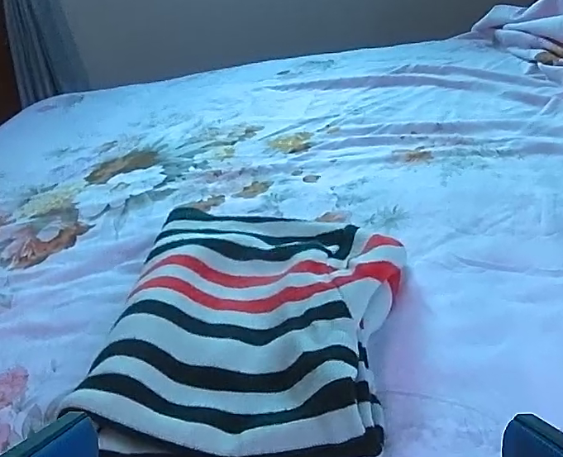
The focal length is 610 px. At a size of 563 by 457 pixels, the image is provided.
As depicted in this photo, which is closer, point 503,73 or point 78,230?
point 78,230

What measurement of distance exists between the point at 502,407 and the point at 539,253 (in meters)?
0.192

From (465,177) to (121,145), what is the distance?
624 mm

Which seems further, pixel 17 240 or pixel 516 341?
pixel 17 240

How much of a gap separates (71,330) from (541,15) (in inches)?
38.46

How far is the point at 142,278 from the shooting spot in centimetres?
48.7

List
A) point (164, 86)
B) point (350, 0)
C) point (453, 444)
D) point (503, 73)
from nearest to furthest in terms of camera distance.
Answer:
point (453, 444) → point (503, 73) → point (164, 86) → point (350, 0)

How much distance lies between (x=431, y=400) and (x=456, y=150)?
0.418 metres

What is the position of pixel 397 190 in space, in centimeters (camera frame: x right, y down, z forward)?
(12.4, -4.2, 66.1)

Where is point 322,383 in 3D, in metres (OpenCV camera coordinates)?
(0.024, 0.090, 0.354)

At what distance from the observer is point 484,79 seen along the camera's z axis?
0.986m

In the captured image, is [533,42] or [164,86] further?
[164,86]

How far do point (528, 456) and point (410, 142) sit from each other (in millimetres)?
693

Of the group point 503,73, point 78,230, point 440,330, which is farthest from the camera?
point 503,73

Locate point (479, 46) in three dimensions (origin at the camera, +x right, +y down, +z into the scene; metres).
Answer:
(0.414, -0.388, 1.222)

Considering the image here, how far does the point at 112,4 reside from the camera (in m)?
2.107

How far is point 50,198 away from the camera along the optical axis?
2.842 ft

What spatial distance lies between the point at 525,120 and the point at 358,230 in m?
0.384

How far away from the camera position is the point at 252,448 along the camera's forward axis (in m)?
0.349

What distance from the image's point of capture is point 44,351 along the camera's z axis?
20.49 inches

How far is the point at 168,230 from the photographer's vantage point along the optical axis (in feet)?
1.892

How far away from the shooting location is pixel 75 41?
2.185 m

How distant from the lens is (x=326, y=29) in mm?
2030
